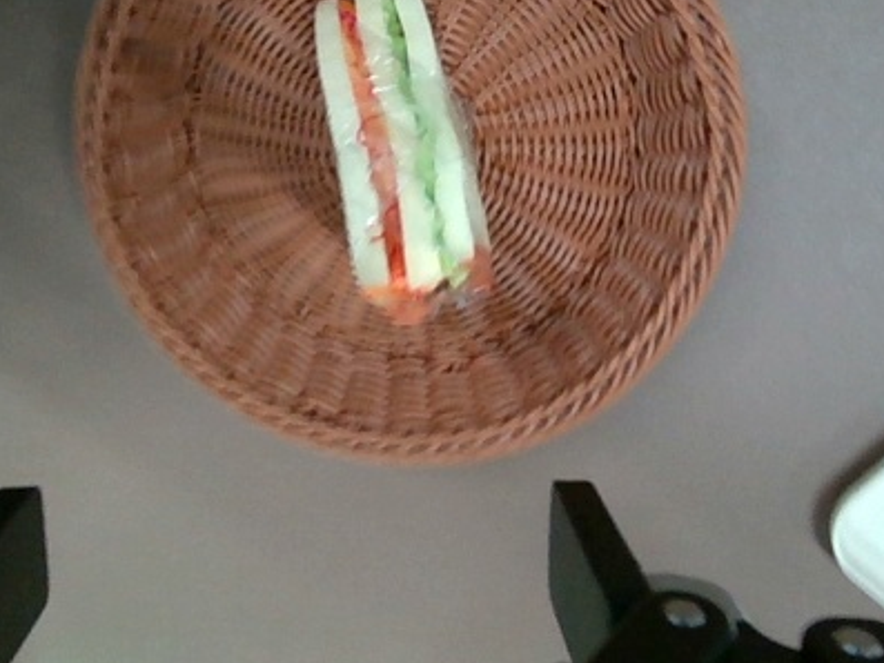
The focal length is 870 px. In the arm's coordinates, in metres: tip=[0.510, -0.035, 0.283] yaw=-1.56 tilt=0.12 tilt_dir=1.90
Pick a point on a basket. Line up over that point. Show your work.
Basket: at (203, 225)
Spot straight below the gripper: (420, 274)
Gap right in the image: about -0.120 m
Gap up in the image: about -0.011 m (measured in the arm's xy plane; from this camera angle, the point appears above the landing spot)
Image right, in the arm's axes = (cos(yaw), sin(yaw)) = (cos(-1.56), sin(-1.56)) = (0.011, -1.000)
Image up, in the arm's axes = (-sin(yaw), cos(yaw)) = (1.000, 0.011)
Move = gap right * image right + gap up * image up = -0.120 * (0.011, -1.000) + (-0.011) * (1.000, 0.011) = (-0.012, 0.120) m
Goal = tip + move = (0.510, -0.035) + (-0.012, 0.120) = (0.498, 0.085) m
Length of the move = sqrt((-0.012)^2 + 0.120^2) = 0.121 m
Lined up already (within 0.02 m)? 0.121 >= 0.02, so no
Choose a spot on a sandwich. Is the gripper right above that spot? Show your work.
Sandwich: at (399, 163)
Spot straight below the gripper: (420, 274)
Gap right in the image: about -0.010 m
Gap up in the image: about 0.035 m
Image right, in the arm's axes = (cos(yaw), sin(yaw)) = (cos(-1.56), sin(-1.56)) = (0.011, -1.000)
Image up, in the arm's axes = (-sin(yaw), cos(yaw)) = (1.000, 0.011)
Move = gap right * image right + gap up * image up = -0.010 * (0.011, -1.000) + 0.035 * (1.000, 0.011) = (0.035, 0.010) m
Goal = tip + move = (0.510, -0.035) + (0.035, 0.010) = (0.545, -0.025) m
Length of the move = sqrt(0.035^2 + 0.010^2) = 0.036 m
Lined up (within 0.02 m)? 0.036 >= 0.02, so no
